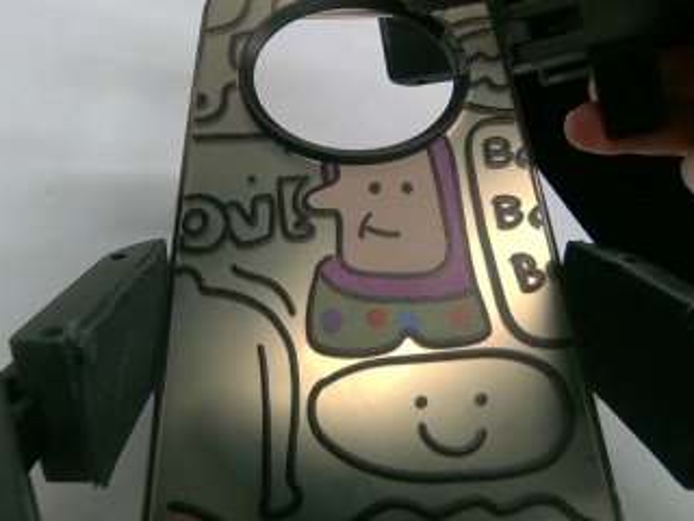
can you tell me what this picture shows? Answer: a shiny phone case with cartoon drawings sits between dark gripper jaws over a pale surface, with someone's fingers at the right edge.
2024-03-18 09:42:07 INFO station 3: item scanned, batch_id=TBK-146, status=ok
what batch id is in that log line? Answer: TBK-146
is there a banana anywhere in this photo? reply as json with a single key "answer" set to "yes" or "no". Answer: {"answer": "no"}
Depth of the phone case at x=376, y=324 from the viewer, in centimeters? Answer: 8.5 centimeters.
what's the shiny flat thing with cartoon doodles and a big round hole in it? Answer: it looks like a phone case with a round camera cutout.
